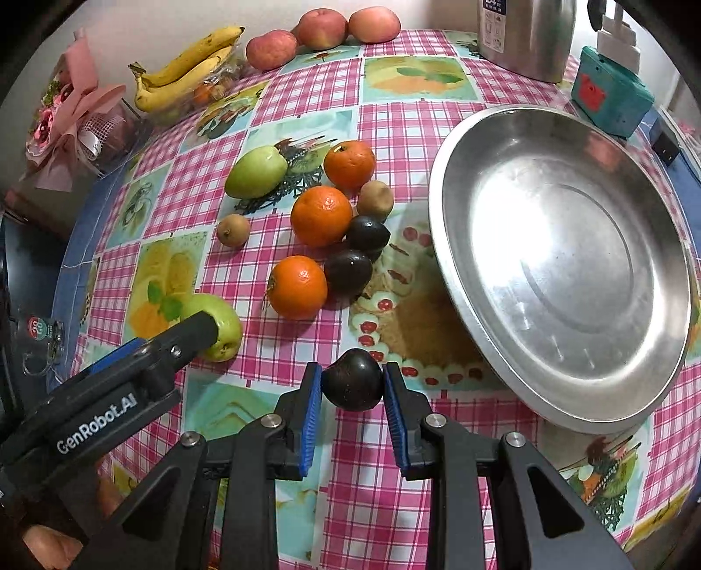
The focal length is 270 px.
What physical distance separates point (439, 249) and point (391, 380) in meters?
0.067

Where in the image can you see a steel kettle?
(525, 34)

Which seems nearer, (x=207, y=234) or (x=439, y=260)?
(x=439, y=260)

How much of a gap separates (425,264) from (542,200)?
0.108 meters

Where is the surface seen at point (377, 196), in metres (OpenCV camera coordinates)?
(0.017, -0.064, 0.154)

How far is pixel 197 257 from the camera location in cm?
20.7

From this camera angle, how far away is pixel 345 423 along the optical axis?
0.146m

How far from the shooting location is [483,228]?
0.154 meters

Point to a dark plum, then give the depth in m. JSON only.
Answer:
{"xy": [351, 379], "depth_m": 0.110}

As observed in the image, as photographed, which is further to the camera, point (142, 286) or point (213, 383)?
point (142, 286)

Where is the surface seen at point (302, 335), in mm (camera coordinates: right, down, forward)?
(-29, 21, 166)

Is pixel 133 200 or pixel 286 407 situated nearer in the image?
pixel 286 407

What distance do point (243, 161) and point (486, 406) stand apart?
23.7 centimetres

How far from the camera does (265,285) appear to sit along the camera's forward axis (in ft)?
0.598

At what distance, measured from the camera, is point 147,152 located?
0.309m

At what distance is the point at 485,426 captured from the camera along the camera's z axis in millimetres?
127

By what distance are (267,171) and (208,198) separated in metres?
0.090

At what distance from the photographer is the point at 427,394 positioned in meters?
0.141

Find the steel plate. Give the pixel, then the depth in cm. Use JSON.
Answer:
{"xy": [565, 386], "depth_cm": 11.5}

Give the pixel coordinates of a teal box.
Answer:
(611, 99)

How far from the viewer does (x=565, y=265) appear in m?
0.136

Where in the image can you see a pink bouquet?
[70, 127]
